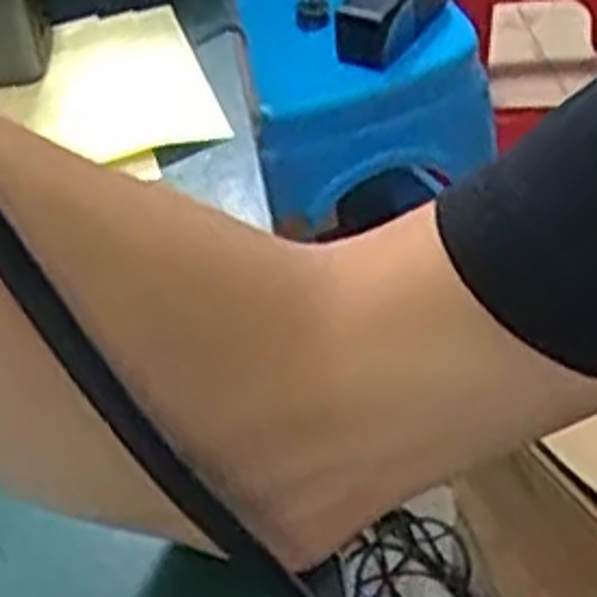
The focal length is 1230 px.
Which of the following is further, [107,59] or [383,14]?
[383,14]

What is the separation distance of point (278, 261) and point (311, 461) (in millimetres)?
47

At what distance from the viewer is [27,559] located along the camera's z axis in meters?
0.340

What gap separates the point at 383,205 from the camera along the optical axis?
1162 mm

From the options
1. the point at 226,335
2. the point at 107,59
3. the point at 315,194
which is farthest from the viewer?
the point at 315,194

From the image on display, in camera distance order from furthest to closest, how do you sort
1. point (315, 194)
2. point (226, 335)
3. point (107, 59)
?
1. point (315, 194)
2. point (107, 59)
3. point (226, 335)

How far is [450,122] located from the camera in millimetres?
1161

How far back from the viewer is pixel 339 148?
109.3 cm

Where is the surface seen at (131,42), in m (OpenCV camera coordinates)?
(-0.076, -0.116, 0.552)

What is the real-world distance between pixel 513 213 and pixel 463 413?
0.157 ft

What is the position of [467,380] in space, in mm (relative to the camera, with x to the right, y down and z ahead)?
(38, 18, 280)

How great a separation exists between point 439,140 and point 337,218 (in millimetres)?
122

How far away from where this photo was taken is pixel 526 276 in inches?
10.56

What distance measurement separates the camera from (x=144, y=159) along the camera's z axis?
1.554ft

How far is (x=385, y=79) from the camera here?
1.108m

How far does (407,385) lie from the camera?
0.280m

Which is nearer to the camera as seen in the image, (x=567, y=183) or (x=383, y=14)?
(x=567, y=183)

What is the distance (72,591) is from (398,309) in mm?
125

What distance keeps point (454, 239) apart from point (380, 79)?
852 millimetres

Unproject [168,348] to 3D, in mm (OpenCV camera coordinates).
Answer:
(-27, 10, 252)

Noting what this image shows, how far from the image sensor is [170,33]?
560 mm

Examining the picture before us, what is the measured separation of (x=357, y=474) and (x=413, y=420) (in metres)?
0.021
